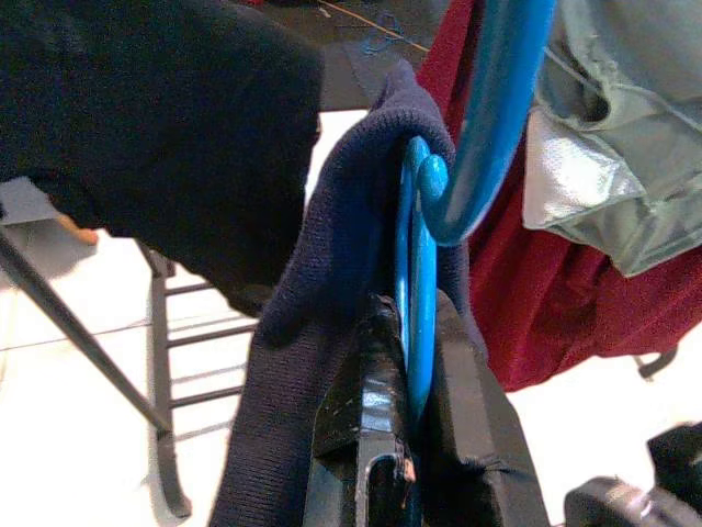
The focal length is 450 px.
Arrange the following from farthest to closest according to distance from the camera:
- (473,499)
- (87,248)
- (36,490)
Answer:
(87,248) > (36,490) > (473,499)

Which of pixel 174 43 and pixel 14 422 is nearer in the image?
pixel 174 43

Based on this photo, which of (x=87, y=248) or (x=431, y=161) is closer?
(x=431, y=161)

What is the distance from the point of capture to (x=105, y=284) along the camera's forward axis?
2.883 feet

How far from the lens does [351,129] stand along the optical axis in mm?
100

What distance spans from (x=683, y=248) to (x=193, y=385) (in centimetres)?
73.9

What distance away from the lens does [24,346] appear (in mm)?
787

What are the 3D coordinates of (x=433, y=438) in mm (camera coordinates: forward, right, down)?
(65, 12, 26)

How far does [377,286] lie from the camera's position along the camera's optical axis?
11.4cm

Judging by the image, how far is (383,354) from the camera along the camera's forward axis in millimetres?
73

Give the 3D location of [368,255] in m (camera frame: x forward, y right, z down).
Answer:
(0.112, 0.004, -0.002)

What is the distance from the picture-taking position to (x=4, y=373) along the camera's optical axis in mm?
763

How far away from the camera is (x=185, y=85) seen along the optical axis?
177 millimetres

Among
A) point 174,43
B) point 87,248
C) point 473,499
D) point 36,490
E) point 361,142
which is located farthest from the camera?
point 87,248

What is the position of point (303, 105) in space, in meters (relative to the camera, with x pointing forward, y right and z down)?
(0.182, -0.020, -0.064)

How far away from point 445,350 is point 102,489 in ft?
2.574

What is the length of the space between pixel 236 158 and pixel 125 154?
0.048 metres

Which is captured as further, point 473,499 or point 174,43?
point 174,43

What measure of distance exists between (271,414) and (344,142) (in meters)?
0.068

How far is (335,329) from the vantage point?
0.375ft

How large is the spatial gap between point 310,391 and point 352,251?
0.118 ft

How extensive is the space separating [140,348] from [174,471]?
0.761 feet

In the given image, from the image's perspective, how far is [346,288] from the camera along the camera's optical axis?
113 mm
